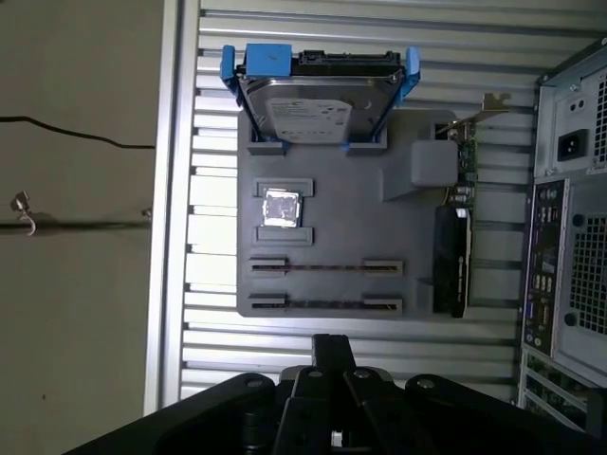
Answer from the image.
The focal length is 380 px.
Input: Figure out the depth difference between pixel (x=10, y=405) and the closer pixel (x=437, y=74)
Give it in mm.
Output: Roughly 828 mm
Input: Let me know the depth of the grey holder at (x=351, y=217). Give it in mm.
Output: Roughly 370 mm
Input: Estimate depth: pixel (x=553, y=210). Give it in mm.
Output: Roughly 336 mm
